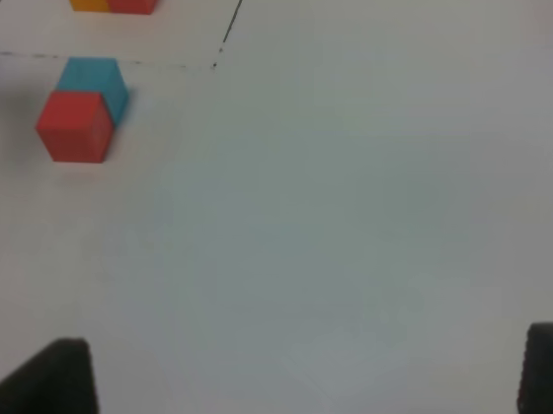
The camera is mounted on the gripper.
depth at the spot at pixel 550,254 = 15.3 in.
true distance the spot at pixel 235,360 to the spot at pixel 155,220 = 4.9 in.
depth to the spot at pixel 371,51 = 20.8 in.
the spot at pixel 383,189 depth from viewpoint = 17.0 in.
